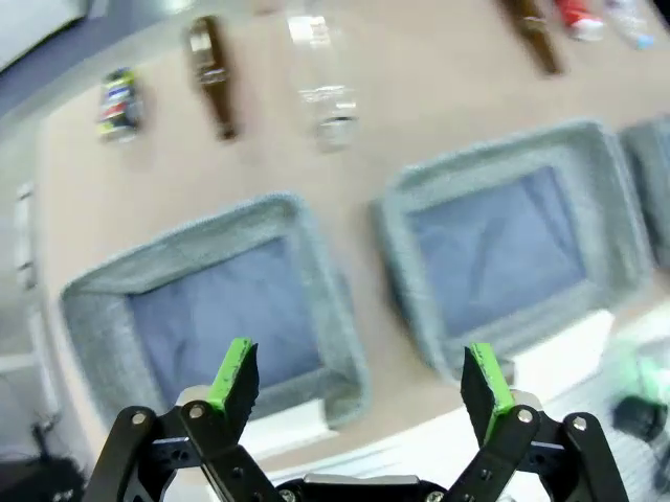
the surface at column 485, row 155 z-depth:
370 millimeters
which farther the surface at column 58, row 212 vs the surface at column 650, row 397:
the surface at column 650, row 397
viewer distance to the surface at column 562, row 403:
548 millimeters
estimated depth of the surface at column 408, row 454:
543 millimeters
